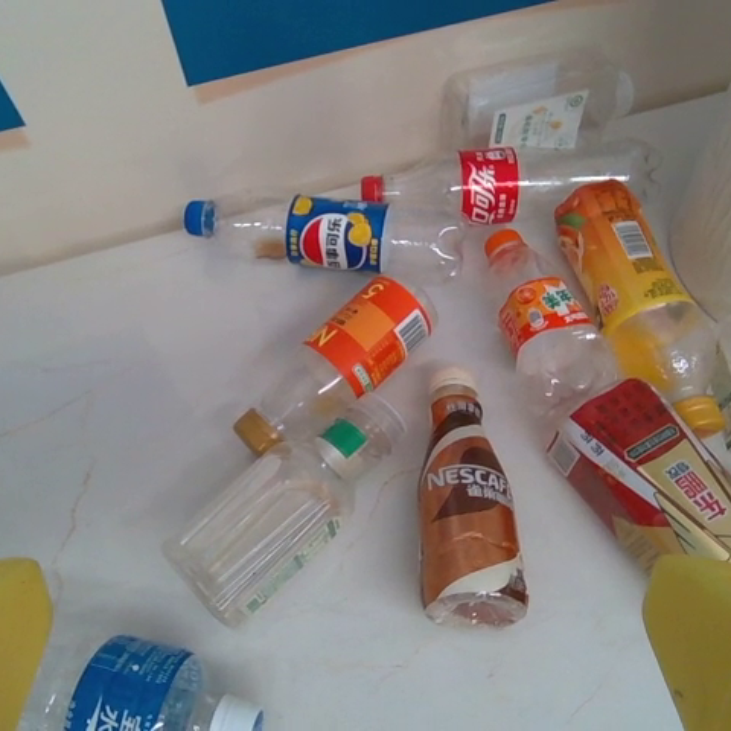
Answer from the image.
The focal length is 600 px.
Which appears later when sweeping across the photo from left to right, the brown-labelled bottle at [471, 510] or the blue-labelled bottle at [139, 693]?
the brown-labelled bottle
Which piece, left or right, would the blue-labelled bottle at [139, 693] land in if the picture were sliced top to bottom at a point between the brown-labelled bottle at [471, 510] and the blue-labelled bottle at [139, 693]?
left
